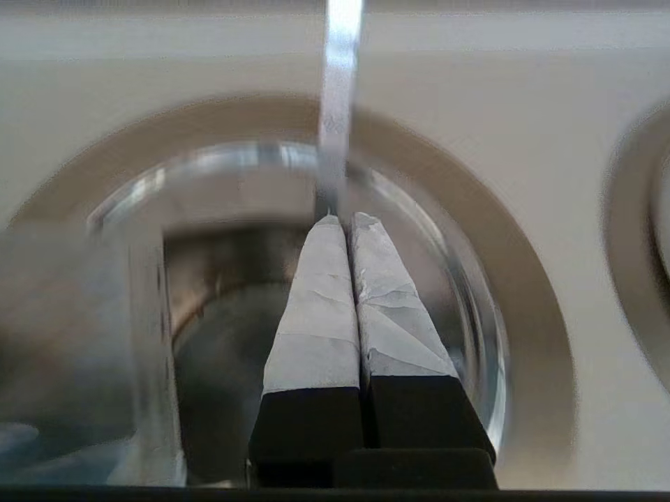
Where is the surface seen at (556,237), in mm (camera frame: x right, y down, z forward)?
(132, -8, 280)

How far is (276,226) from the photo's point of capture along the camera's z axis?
0.265m

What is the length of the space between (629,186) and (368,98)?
17.5 centimetres

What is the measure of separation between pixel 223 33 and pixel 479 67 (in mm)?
177

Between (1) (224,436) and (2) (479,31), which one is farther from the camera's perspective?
(2) (479,31)

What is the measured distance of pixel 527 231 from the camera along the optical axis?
0.917 feet

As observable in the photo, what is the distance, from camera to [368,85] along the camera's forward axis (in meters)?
0.311

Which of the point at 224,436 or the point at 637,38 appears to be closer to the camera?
the point at 224,436

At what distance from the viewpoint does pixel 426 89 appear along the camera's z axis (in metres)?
0.314

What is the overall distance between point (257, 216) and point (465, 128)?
5.90 inches

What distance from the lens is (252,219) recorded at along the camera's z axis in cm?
26.5

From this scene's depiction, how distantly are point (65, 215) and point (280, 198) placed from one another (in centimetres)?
12.4

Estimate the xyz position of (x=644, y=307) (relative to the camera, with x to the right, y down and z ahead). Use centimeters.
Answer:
(17.4, 3.2, 26.5)

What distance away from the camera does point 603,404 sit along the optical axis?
9.45 inches

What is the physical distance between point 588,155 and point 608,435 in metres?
0.173

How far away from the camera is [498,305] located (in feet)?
0.843

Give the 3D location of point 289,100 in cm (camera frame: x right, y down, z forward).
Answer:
(-3.0, -10.0, 30.0)

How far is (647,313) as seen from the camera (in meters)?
0.264

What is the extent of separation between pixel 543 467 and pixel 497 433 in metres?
0.025

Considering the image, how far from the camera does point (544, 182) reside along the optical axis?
29.5 centimetres
